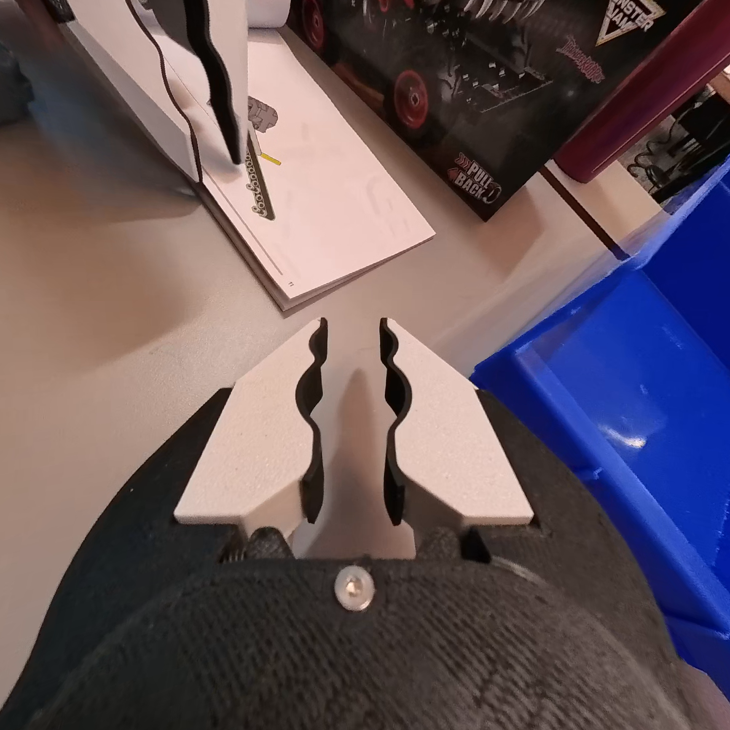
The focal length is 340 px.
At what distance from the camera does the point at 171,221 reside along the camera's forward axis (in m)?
0.160

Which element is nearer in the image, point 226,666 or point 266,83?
point 226,666

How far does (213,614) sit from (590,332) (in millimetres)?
295

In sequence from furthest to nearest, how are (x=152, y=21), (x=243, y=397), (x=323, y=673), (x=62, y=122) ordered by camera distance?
1. (x=152, y=21)
2. (x=62, y=122)
3. (x=243, y=397)
4. (x=323, y=673)

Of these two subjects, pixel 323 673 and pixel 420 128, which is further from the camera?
pixel 420 128

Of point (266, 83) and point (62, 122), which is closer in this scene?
point (62, 122)

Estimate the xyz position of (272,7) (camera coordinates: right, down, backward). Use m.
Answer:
(-0.062, -0.239, -0.213)

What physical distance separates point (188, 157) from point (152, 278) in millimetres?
59

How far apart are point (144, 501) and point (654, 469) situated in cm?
29.3

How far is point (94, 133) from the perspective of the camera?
15.9 cm

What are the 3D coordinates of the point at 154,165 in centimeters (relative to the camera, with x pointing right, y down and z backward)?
(-10.8, -10.4, -16.7)

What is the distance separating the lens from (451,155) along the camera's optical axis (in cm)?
24.5

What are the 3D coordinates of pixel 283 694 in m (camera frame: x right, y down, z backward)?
(-0.010, 0.039, -0.042)

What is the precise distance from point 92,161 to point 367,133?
177 millimetres

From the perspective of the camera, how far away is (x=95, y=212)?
0.147m

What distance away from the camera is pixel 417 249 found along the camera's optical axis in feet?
0.732

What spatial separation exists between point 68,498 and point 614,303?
37.1cm

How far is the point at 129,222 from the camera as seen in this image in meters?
0.152

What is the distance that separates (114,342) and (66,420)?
3.3 cm

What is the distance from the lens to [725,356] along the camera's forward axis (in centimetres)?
32.2

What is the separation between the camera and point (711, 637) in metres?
0.149

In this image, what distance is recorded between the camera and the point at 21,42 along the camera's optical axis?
16.0 centimetres

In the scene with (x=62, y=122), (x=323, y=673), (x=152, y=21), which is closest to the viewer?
(x=323, y=673)
